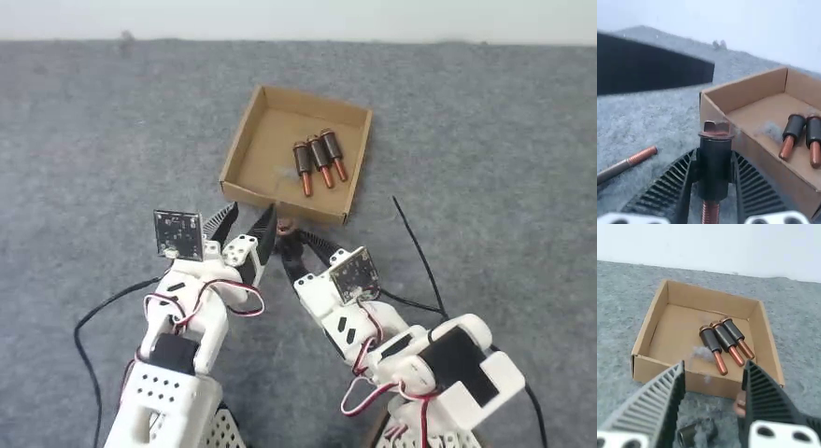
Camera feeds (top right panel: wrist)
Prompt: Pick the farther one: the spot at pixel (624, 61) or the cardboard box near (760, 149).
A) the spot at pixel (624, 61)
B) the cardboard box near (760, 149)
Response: B

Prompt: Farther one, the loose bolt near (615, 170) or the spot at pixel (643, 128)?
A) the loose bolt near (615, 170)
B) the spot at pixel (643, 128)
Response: B

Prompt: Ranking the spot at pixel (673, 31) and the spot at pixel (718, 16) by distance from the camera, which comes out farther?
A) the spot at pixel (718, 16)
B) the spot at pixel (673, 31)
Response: B

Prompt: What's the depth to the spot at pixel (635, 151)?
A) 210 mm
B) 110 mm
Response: A

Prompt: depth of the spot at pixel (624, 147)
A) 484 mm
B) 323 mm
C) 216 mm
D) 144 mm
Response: C

